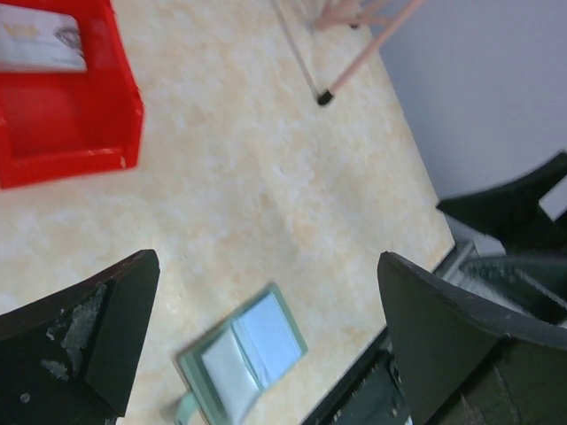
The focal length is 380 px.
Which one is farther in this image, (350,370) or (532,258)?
(350,370)

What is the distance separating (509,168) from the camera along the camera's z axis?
0.77 metres

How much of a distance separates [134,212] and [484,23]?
68.1 cm

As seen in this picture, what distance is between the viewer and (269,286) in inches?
19.67

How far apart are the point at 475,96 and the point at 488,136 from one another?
0.08 meters

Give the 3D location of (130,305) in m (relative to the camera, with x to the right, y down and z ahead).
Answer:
(-0.048, 0.029, 0.118)

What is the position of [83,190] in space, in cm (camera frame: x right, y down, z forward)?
(-20.0, -2.2, 37.2)

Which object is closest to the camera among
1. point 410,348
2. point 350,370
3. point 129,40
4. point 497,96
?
point 410,348

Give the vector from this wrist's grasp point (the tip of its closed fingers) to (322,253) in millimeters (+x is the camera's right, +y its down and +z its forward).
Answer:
(64, 42, 424)

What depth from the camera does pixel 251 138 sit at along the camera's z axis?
524mm

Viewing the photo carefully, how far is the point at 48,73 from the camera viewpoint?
0.36 metres

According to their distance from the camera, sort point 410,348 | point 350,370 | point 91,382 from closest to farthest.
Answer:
1. point 91,382
2. point 410,348
3. point 350,370

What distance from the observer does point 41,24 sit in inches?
13.62

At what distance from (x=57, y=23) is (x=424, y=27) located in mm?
659

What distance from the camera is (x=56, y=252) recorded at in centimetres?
34.7

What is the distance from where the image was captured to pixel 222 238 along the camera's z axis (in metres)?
0.47

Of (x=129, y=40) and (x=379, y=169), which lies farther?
(x=379, y=169)

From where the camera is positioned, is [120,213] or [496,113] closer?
[120,213]

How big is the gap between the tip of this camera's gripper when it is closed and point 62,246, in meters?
0.29

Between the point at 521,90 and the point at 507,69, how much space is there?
0.05 m

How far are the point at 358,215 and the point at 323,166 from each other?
0.342ft

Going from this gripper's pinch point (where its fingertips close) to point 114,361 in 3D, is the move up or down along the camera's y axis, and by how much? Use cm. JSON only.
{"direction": "down", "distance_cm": 2.3}

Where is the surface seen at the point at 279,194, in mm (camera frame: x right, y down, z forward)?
(-6, -25, 540)

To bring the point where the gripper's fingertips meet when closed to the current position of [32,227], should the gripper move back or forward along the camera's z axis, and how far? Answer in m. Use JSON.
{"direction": "forward", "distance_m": 0.189}

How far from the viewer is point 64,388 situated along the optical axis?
8.0cm

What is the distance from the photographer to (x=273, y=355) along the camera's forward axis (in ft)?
1.55

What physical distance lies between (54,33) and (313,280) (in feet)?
1.39
